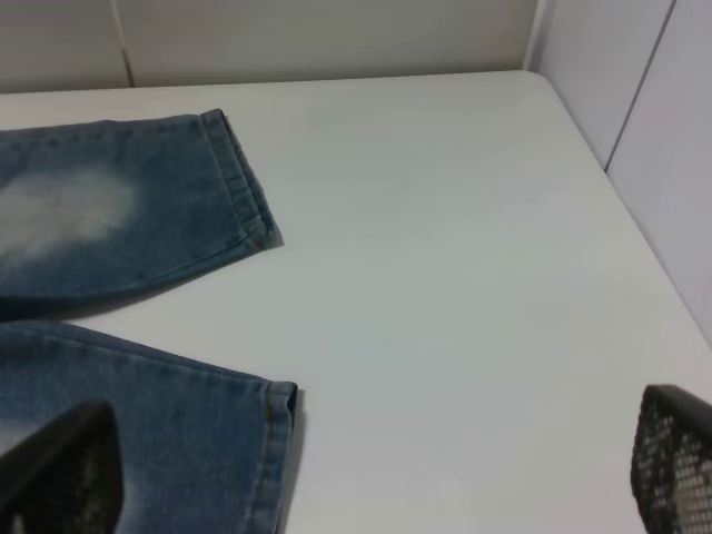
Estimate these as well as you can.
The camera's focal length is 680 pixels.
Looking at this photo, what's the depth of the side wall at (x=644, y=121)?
Measured from the camera, the side wall at (x=644, y=121) is 53.2 cm away.

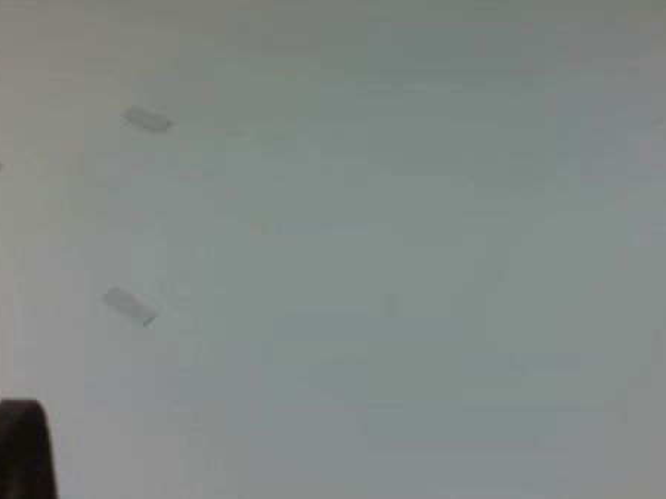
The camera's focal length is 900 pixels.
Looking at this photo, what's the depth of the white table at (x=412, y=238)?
Measured from the camera, the white table at (x=412, y=238) is 49.0 cm away.

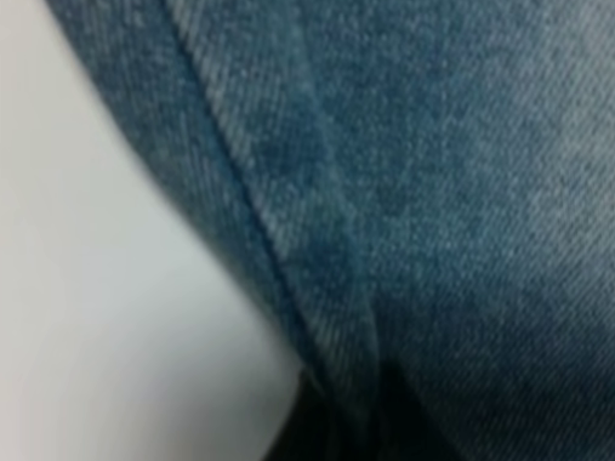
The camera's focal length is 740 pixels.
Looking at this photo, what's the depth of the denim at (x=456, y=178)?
Measured from the camera, the denim at (x=456, y=178) is 10.4 cm away.

